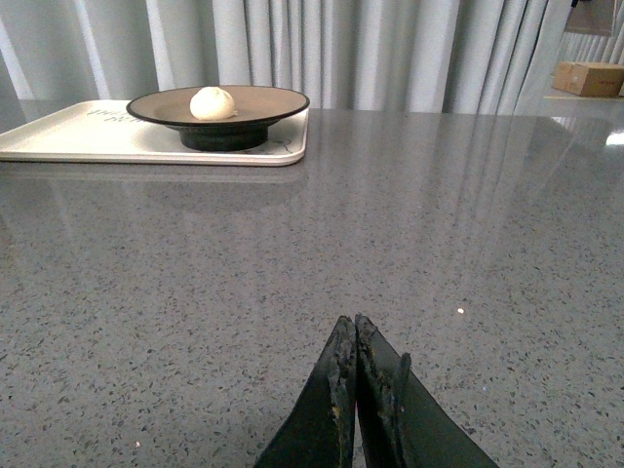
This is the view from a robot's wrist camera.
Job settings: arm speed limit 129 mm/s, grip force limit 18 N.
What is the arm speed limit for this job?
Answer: The arm speed limit is 129 mm/s.
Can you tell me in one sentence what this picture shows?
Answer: A dark gripper points across a speckled grey surface toward a cream tray with a brown round dish on a black base and a pale round object in it, with a light curtain or panelled backdrop behind.
how far between the surface at 60,58 and the bun located at 212,102
Answer: Approx. 44.2 centimetres
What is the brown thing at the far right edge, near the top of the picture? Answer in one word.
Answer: Box
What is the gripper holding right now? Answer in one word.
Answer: Nothing
